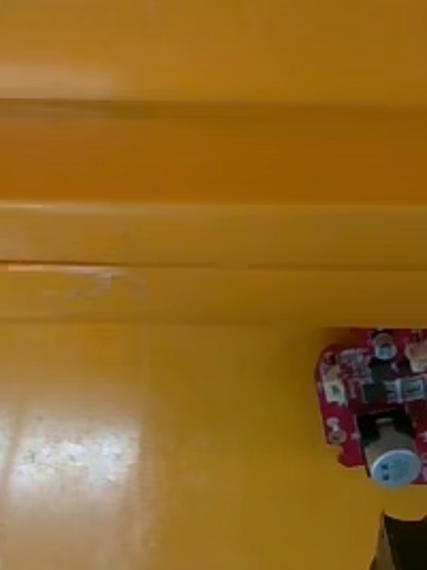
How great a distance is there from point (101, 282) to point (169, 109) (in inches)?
2.58

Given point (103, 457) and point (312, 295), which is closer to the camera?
point (312, 295)

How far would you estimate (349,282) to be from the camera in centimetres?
19.3

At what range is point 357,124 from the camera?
0.231 metres

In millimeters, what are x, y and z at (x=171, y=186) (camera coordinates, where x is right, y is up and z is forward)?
(-10, 23, 191)

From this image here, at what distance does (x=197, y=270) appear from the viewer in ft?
0.627

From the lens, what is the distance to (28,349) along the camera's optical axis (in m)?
0.273

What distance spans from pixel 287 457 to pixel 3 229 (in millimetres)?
147

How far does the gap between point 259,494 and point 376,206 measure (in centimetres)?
14.7

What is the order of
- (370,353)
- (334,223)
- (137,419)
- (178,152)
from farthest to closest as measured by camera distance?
(137,419) → (370,353) → (178,152) → (334,223)

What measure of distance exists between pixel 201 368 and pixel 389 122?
0.099 m

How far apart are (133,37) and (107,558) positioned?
18.6 centimetres

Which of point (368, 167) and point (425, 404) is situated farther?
point (425, 404)

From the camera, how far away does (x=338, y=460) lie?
28.5 centimetres

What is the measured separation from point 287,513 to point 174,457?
0.045 metres

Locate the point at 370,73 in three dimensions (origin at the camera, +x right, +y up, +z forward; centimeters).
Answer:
(4.5, 6.0, 23.4)

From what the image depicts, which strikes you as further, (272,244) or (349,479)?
(349,479)

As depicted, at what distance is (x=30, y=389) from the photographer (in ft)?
0.917

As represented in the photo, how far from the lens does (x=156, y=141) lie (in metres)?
0.217

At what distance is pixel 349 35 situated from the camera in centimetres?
22.8

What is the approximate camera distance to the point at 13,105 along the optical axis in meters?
0.233

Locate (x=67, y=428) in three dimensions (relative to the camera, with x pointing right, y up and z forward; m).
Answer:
(-0.048, -0.046, 0.287)

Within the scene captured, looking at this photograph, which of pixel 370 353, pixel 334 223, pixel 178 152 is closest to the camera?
pixel 334 223
